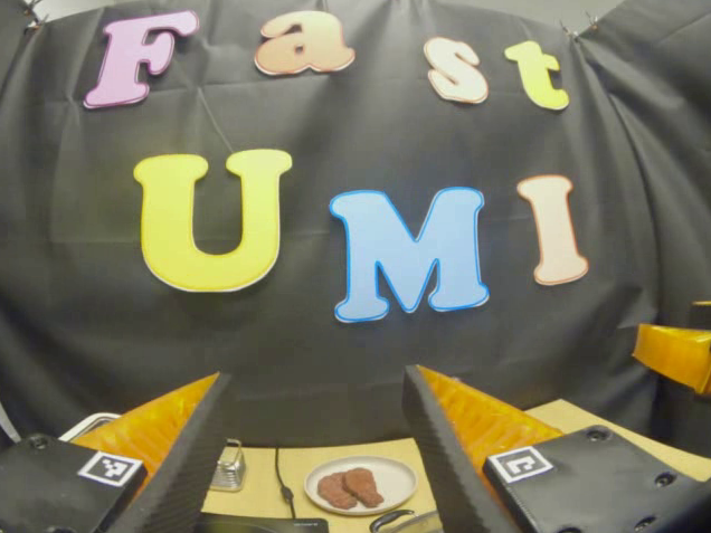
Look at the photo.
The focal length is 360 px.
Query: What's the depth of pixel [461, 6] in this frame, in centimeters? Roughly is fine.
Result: 80 centimeters
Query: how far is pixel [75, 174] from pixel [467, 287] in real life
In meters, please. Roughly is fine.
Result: 0.96 meters
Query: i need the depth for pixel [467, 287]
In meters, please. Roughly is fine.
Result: 0.80 meters
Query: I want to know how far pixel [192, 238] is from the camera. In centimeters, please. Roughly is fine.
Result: 69 centimeters
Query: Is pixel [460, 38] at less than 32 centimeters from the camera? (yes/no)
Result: no
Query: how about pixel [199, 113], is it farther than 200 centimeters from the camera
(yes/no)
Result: no
